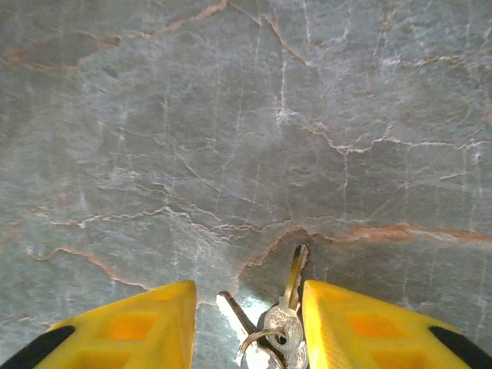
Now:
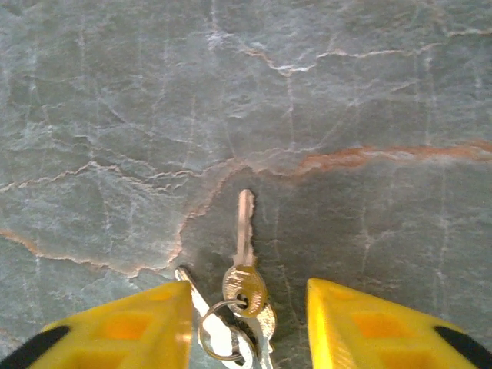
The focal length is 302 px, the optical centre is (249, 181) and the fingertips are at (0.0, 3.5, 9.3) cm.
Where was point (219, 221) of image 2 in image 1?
[273, 272]
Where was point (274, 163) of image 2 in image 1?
[327, 229]
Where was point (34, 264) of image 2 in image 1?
[110, 285]
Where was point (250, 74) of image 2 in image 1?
[311, 150]
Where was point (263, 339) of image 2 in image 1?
[295, 367]
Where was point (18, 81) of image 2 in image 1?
[110, 131]
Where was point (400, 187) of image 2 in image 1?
[441, 265]
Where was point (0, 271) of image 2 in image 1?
[82, 287]
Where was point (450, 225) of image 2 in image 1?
[488, 305]
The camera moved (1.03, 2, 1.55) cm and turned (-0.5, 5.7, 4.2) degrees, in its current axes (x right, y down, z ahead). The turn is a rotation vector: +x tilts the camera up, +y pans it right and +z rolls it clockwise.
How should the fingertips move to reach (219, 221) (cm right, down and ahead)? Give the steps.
In image 1: (273, 272)
Lens distortion: small
Corrected for the turn = (273, 272) rotated by (0.5, -5.7, -4.2) degrees = (249, 268)
Shift in y = 268 - 221 = 47 px
Pixels from centre = 268 - 181 = 87 px
Depth = (focal length · move down - pixels from centre · move ahead) / shift = (302 · 2 - 87 · 1.55) / 47 = (604 - 134.85) / 47 = 469.15 / 47 = 10.0 cm
Right of the camera = (x - centre x) · depth / focal length = (219 - 249) · 10.0 / 302 = -1.0 cm
Down from the camera = (y - centre y) · depth / focal length = (221 - 181) · 10.0 / 302 = 1.3 cm
Offset = (right, down, depth) - fingertips = (-1.0, 1.3, 10.0) - (0.0, 3.5, 9.3) = (-1.0, -2.2, 0.7) cm
Is that point where the fingertips would close? no
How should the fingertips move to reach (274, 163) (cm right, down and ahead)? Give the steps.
In image 1: (327, 229)
Lens distortion: small
Corrected for the turn = (327, 229) rotated by (0.5, -5.7, -4.2) degrees = (299, 221)
Shift in y = 221 - 163 = 58 px
Pixels from centre = 221 - 181 = 40 px
Depth = (focal length · move down - pixels from centre · move ahead) / shift = (302 · 2 - 40 · 1.55) / 58 = (604 - 62) / 58 = 542 / 58 = 9.3 cm
Right of the camera = (x - centre x) · depth / focal length = (274 - 249) · 9.3 / 302 = 0.8 cm
Down from the camera = (y - centre y) · depth / focal length = (163 - 181) · 9.3 / 302 = -0.6 cm
Offset = (right, down, depth) - fingertips = (0.8, -0.6, 9.3) - (0.0, 3.5, 9.3) = (0.8, -4.1, 0.0) cm
Is that point where the fingertips would close? no
